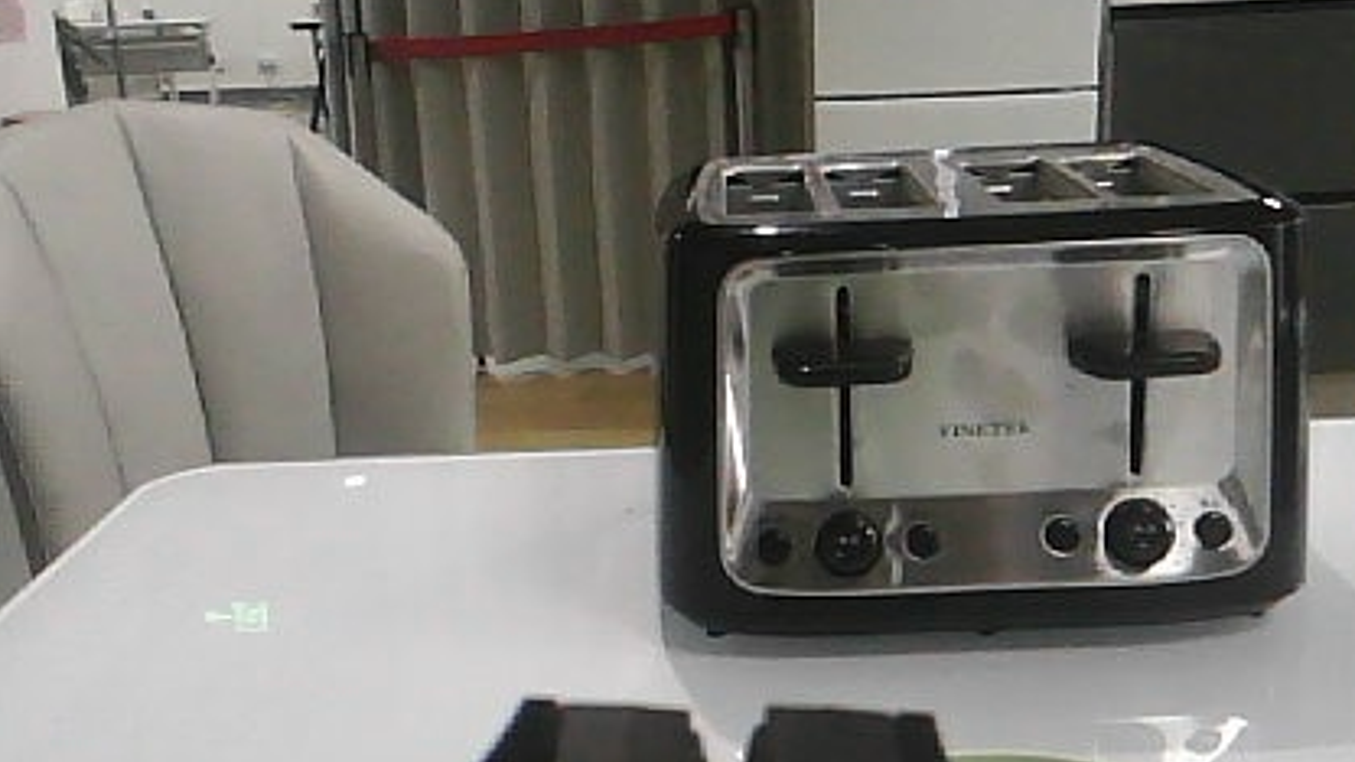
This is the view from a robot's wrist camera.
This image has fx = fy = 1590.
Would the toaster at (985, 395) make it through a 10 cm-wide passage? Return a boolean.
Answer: false
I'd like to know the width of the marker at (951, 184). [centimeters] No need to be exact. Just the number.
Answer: not visible
